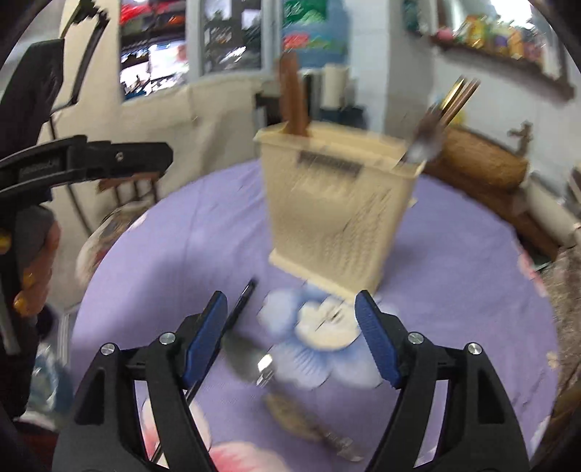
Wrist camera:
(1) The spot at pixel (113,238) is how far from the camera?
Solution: 0.481 metres
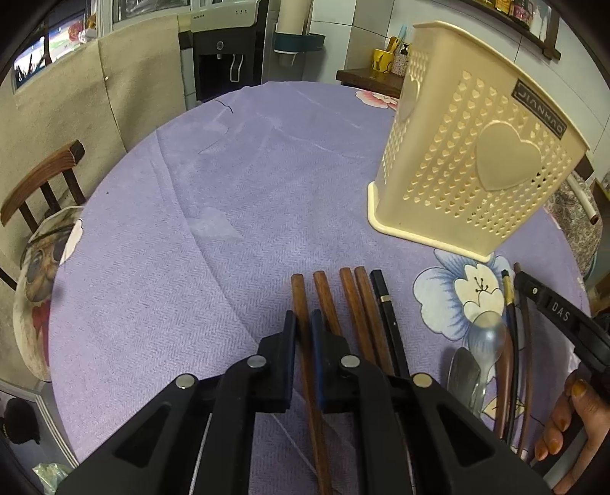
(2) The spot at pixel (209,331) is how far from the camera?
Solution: 0.121 metres
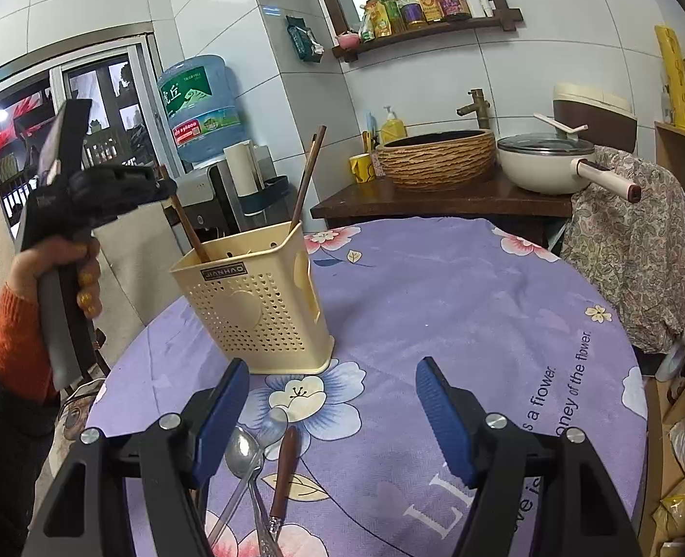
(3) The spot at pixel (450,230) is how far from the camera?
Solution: 0.547 metres
